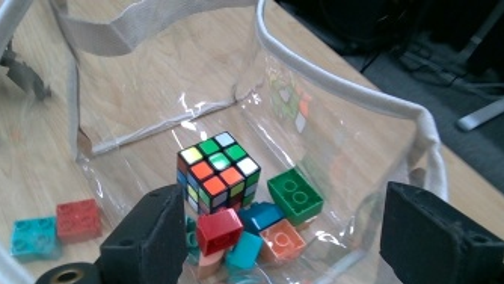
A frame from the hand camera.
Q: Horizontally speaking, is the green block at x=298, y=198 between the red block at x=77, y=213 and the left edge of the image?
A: no
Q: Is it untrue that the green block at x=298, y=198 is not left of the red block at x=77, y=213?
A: no
